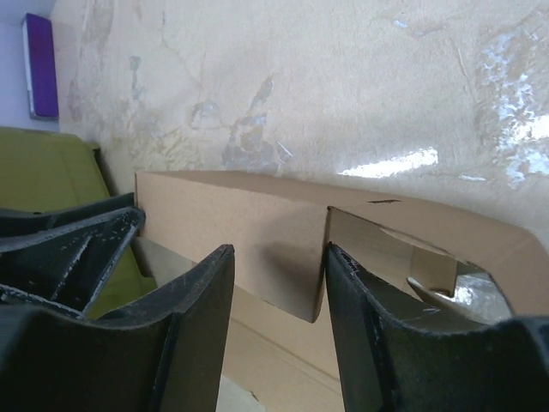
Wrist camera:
Using depth, how far is the surface at column 445, row 267 from the surface at column 232, row 396? [centimetres] A rough figure will do.
Straight-line distance, the surface at column 445, row 267 to the surface at column 232, row 396: 26 cm.
How far back is the surface at column 445, row 267 relative to the surface at column 205, row 288, as seen by the camera? [centimetres] A rough figure will do.
From the camera, the surface at column 445, row 267 is more distant than the surface at column 205, row 288 by 9 cm.
Work out how far the surface at column 357, row 123 is from the surface at column 509, row 44. [centimetres] A rough figure will do.
The direct distance between the surface at column 357, row 123 and the surface at column 509, row 44 works out to 9 cm.
Tell me the distance between the camera and the surface at column 232, row 396. [centimetres] A rough figure will do.
The distance between the lens and the surface at column 232, row 396 is 34 cm.
Please compute the straight-line distance between the surface at column 373, row 142 and the surface at column 205, row 288. [centimetres] A rough figure will do.
A straight line from the surface at column 373, row 142 to the surface at column 205, row 288 would be 16 cm long.
In this picture, how far from the camera is the surface at column 357, row 123? [centimetres] A rough figure will do.
The range from the camera to the surface at column 357, row 123 is 22 cm.
Tell me: the surface at column 509, row 44 or the surface at column 253, row 119, which is nearer the camera?
When the surface at column 509, row 44 and the surface at column 253, row 119 are compared by distance to the camera, the closer is the surface at column 509, row 44.
